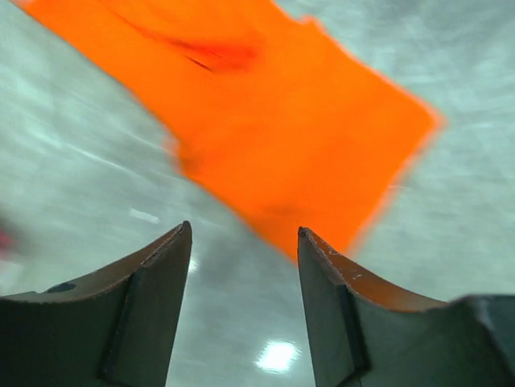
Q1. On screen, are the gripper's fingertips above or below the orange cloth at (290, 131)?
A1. Below.

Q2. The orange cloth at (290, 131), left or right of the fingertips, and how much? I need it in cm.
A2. 3.8 centimetres to the right.

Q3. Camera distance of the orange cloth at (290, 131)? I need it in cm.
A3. Roughly 31.1 centimetres.

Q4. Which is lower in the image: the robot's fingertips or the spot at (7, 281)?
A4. The spot at (7, 281).

